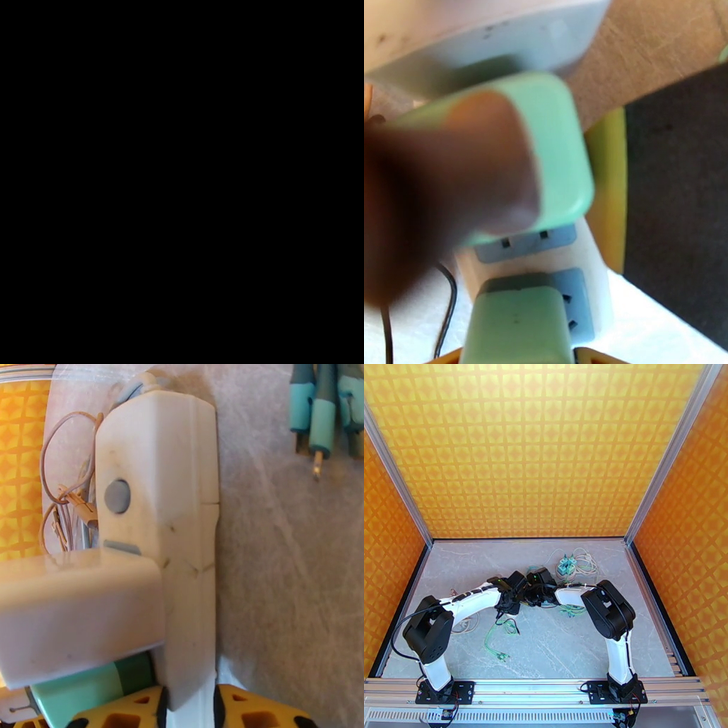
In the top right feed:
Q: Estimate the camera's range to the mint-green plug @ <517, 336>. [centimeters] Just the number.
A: 6.2
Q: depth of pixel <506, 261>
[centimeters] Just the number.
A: 9.5
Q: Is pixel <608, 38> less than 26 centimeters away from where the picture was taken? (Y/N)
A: Y
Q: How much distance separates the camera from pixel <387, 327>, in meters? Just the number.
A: 0.129
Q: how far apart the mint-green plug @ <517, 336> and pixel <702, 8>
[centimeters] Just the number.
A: 16.1
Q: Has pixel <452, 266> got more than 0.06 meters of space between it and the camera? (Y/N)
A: Y
